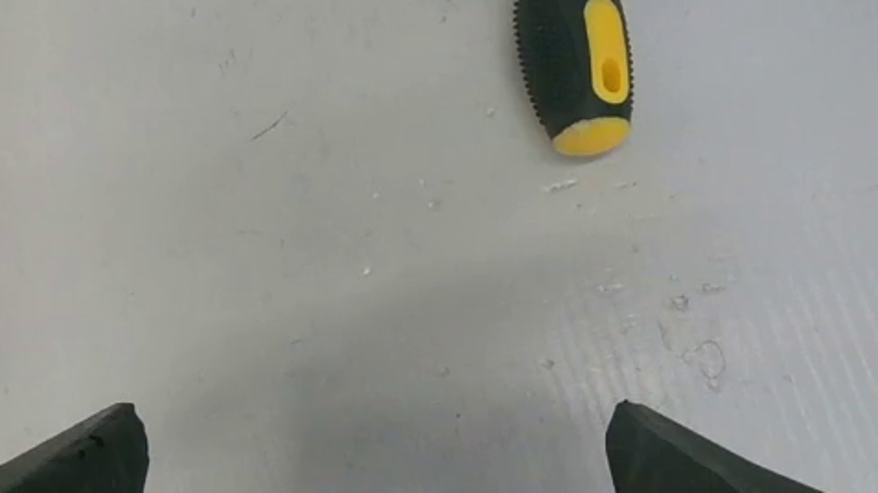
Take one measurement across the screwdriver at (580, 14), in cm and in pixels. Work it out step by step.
Actual span ≈ 2.8 cm
Endpoints: (514, 23), (621, 10)
Span in pixels = √((621 - 514)² + (23 - 10)²) = 108 px
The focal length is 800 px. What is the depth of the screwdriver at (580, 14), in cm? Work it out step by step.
Distance from the camera = focal length · actual span / span in pixels = 800 · 2.8 / 108 = 20.7 cm
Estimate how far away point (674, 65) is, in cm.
23.4
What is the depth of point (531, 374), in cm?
22.7
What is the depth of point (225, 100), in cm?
25.0
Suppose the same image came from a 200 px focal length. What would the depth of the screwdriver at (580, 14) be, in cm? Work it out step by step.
Distance from the camera = focal length · actual span / span in pixels = 200 · 2.8 / 108 = 5.2 cm
